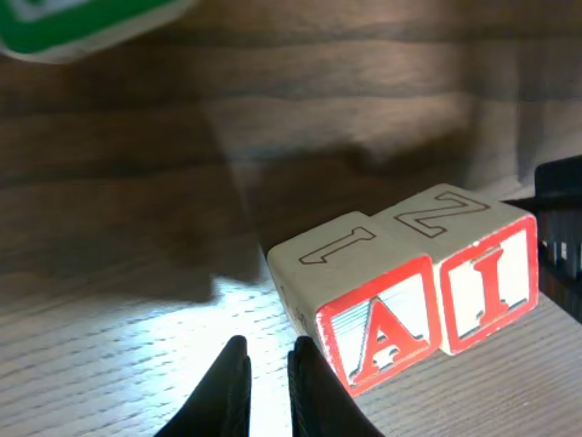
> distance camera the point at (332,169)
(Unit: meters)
0.106 m.
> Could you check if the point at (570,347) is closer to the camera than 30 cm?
Yes.
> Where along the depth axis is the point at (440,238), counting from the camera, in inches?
3.8 in.
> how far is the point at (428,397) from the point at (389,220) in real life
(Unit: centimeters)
8.6 cm.
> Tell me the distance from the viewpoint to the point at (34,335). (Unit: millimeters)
90 mm.
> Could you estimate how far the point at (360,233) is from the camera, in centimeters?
10.1 cm.
